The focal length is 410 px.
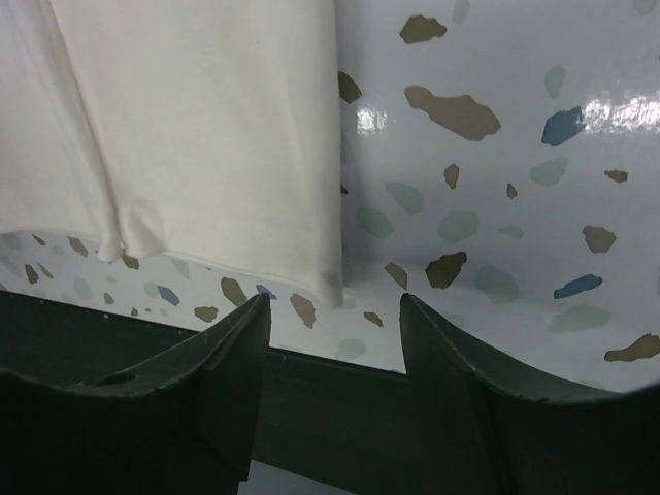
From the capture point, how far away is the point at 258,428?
268 millimetres

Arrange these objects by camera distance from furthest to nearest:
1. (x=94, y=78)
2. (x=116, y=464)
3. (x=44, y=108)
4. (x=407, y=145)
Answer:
(x=44, y=108), (x=94, y=78), (x=407, y=145), (x=116, y=464)

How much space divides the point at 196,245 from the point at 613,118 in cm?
17.6

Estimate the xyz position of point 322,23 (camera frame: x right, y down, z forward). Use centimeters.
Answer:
(-0.5, -7.3, 12.8)

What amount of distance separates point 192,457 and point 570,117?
0.13 metres

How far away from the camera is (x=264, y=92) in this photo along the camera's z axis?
0.483ft

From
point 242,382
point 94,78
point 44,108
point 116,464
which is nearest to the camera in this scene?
point 116,464

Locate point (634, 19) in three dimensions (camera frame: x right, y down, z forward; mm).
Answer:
(74, -59, 101)

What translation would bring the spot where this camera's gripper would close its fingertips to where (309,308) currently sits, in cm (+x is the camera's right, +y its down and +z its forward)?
(-1.2, 0.9, 4.8)

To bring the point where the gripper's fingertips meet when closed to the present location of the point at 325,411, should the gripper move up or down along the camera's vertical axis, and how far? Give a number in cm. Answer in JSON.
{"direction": "down", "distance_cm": 7.3}

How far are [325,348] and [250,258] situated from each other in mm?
61

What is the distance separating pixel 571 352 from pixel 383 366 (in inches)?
3.27

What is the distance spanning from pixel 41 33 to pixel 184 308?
0.15 metres

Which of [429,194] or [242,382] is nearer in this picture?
[242,382]

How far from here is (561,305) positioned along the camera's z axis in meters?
0.15

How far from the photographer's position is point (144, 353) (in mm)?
276

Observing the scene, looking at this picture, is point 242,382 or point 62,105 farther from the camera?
point 62,105

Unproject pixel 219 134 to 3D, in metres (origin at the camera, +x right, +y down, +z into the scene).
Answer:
(-0.048, -0.048, 0.164)

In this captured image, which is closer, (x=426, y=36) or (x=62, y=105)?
(x=426, y=36)

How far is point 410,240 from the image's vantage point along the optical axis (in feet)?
0.52

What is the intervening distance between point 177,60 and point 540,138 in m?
0.13

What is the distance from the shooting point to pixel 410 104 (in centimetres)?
13.1

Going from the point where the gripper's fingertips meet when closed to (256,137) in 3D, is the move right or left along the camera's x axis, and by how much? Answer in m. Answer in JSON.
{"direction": "left", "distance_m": 0.031}

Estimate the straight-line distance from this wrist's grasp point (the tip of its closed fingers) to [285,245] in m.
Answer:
0.04

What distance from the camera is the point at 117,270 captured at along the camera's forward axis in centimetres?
24.3

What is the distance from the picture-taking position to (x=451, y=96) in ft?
0.41

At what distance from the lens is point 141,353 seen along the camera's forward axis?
10.92 inches
